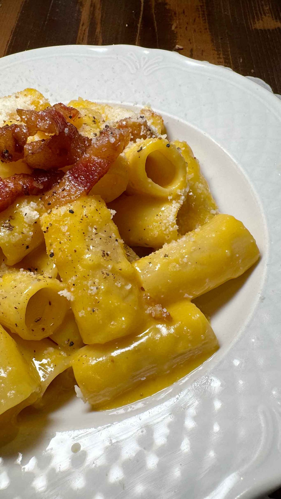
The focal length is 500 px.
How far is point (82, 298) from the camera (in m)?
0.153
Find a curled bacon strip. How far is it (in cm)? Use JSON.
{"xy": [88, 167], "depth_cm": 16.0}
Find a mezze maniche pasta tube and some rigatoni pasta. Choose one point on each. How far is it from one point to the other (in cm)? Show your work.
Mezze maniche pasta tube: at (93, 269), depth ≈ 15.2 cm
Rigatoni pasta: at (142, 354), depth ≈ 15.6 cm
Offset in the image plane ≈ 3.1 cm
Depth offset = 15.6 - 15.2 = 0.4 cm
Straight-line distance = √(offset in the image plane² + depth offset²) = √(3.1² + 0.4²) = 3.1 cm
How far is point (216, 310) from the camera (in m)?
0.180
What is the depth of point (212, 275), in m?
0.167
